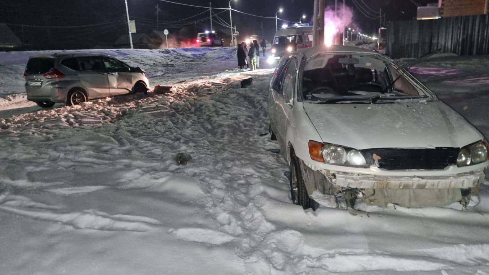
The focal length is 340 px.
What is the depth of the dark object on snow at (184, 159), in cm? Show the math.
Endpoints: (175, 158), (191, 158)
True size ≈ 26.2 cm
Apparent size = 191 - 175 = 16 px
Depth = focal length · true size / apparent size = 340 · 26.2 / 16 = 556.8 cm
